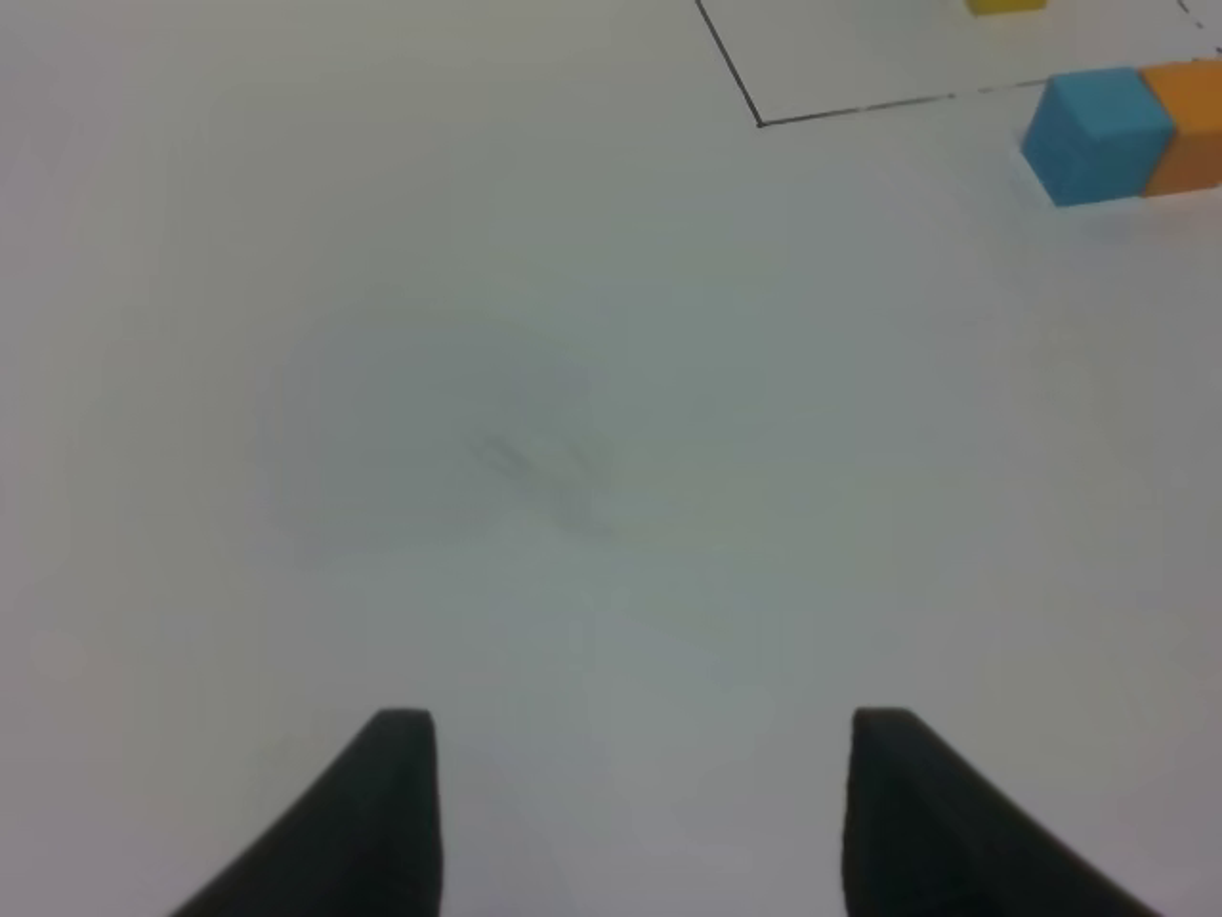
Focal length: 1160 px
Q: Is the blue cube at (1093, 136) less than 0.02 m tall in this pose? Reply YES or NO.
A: NO
